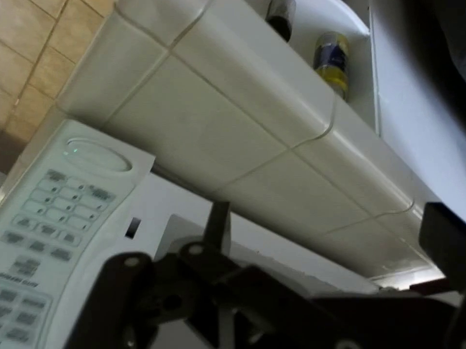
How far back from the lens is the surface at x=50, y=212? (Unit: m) 0.327 metres
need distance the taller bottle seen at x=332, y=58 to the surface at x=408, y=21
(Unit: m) 0.380 metres
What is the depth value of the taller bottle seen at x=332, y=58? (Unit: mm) 547 millimetres
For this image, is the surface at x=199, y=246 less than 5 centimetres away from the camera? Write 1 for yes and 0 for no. 0
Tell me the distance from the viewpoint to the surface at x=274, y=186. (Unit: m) 0.426 metres
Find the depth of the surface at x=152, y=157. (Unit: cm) 40.5 centimetres
